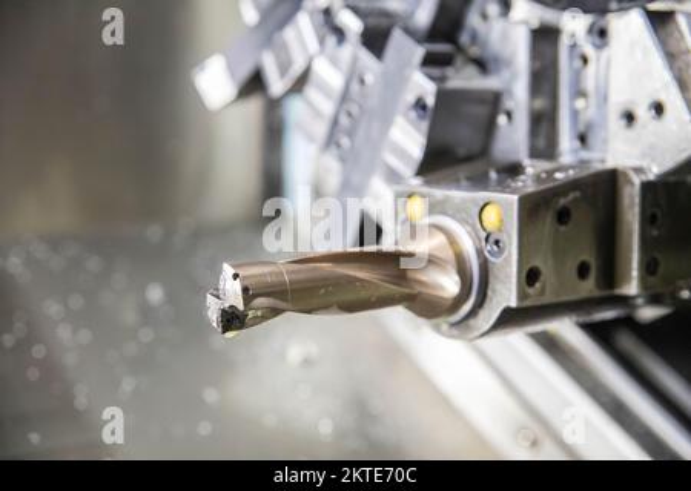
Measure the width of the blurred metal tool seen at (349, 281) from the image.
2.5 cm or so.

